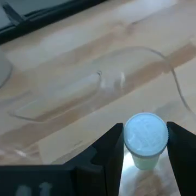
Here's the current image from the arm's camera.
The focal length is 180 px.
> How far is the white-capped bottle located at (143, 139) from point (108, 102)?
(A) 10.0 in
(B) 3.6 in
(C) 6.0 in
C
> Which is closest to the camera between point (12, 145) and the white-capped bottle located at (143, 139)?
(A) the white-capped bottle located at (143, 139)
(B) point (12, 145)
A
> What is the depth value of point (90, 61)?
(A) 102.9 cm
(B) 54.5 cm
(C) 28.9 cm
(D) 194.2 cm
C
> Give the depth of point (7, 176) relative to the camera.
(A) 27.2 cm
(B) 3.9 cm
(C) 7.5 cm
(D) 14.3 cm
B
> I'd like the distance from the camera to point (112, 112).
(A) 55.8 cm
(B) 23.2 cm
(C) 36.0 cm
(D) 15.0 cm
B
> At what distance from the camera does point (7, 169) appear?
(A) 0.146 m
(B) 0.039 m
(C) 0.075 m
B
